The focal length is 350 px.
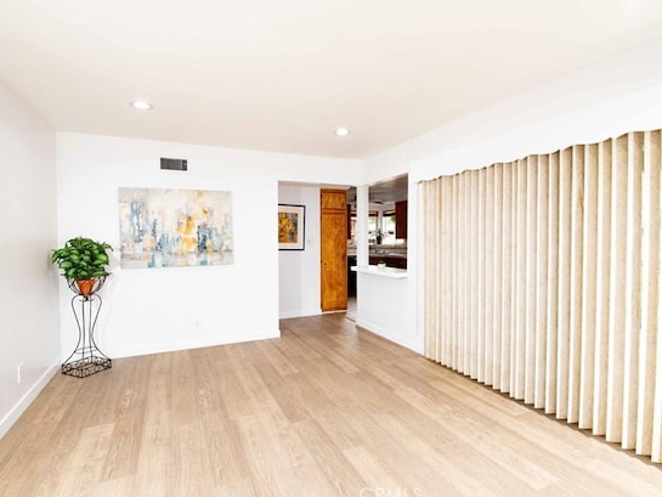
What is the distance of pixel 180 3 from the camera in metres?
1.65

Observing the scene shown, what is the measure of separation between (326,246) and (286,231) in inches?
31.0

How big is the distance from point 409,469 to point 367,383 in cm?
117

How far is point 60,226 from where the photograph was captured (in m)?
3.61

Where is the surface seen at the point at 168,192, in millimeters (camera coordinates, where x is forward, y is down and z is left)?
(4008, -647, 1881)

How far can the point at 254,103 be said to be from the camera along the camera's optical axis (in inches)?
114

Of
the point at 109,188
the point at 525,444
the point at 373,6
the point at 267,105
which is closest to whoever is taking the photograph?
the point at 373,6

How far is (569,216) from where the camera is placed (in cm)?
246

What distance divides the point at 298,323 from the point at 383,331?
4.65ft

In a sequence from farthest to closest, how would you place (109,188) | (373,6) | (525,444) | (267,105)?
(109,188)
(267,105)
(525,444)
(373,6)

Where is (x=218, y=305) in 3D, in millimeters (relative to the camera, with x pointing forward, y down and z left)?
(4338, 709, 1408)

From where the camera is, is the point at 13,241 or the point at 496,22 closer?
the point at 496,22

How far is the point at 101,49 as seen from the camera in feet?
6.71

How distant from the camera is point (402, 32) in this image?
191cm

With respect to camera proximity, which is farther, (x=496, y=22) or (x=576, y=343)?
(x=576, y=343)

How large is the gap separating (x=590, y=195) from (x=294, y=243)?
433 cm

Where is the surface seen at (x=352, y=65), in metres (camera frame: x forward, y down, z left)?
(2.26, -1.19, -0.14)

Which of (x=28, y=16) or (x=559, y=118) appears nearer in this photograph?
(x=28, y=16)

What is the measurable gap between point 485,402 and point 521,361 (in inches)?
17.3

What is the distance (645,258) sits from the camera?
2.05 m

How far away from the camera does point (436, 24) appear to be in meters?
1.85

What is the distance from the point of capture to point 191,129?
11.7ft

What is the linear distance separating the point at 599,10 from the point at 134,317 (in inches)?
182
